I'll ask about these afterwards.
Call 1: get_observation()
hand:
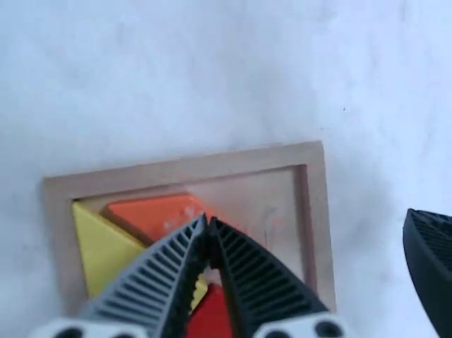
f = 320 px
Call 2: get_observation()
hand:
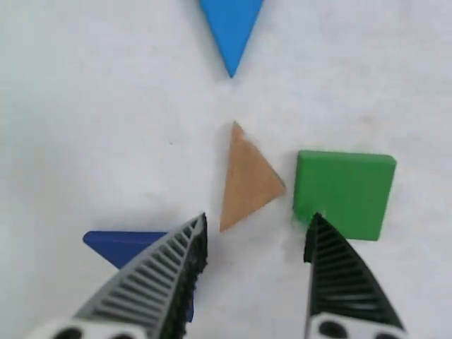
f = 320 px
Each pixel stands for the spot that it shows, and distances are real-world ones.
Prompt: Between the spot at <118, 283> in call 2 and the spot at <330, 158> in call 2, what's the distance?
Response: 8.4 centimetres

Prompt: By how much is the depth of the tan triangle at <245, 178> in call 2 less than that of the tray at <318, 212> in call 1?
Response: 2.9 centimetres

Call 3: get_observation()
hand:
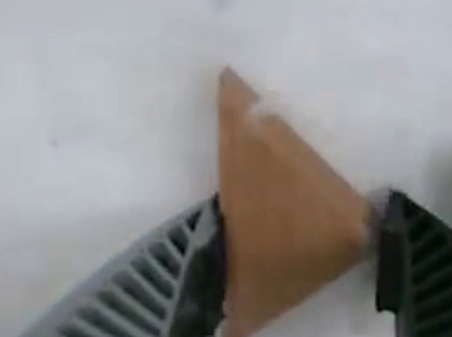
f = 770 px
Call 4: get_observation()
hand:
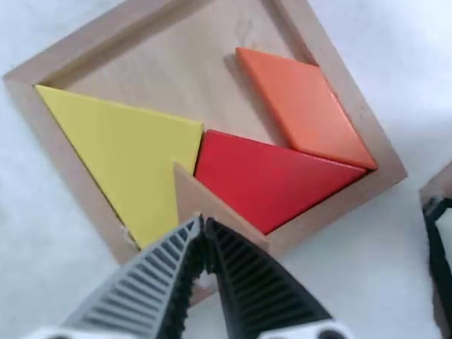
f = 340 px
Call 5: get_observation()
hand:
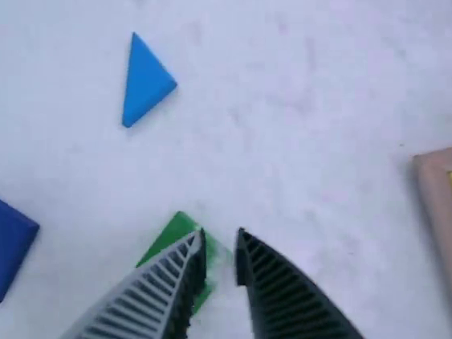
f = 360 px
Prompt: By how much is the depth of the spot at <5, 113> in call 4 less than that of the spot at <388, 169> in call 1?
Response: 2.7 centimetres

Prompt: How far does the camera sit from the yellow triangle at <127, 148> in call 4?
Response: 13.6 centimetres

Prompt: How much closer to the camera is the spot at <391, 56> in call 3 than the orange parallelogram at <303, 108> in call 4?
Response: 2.8 centimetres

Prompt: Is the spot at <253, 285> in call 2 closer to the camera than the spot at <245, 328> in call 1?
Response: no

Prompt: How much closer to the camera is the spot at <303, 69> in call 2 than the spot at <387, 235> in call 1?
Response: 5.7 centimetres

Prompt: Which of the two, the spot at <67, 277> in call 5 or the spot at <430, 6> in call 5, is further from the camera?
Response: the spot at <67, 277> in call 5

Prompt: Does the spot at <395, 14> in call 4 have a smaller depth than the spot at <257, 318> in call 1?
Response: no

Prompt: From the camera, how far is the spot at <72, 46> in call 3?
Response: 11.1 centimetres

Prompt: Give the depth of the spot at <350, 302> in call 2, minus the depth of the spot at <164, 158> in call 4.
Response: -5.3 centimetres

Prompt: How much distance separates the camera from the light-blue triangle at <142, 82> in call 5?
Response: 17.9 centimetres

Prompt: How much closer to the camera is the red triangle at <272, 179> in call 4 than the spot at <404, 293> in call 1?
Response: 4.2 centimetres

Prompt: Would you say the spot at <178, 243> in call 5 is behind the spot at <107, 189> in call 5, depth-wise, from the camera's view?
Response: no

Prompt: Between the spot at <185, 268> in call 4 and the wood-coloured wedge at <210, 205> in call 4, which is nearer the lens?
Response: the spot at <185, 268> in call 4

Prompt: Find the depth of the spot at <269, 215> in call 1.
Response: 15.6 centimetres

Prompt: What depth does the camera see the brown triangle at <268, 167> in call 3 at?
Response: 11.2 centimetres

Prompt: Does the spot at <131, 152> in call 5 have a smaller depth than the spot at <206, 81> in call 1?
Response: no

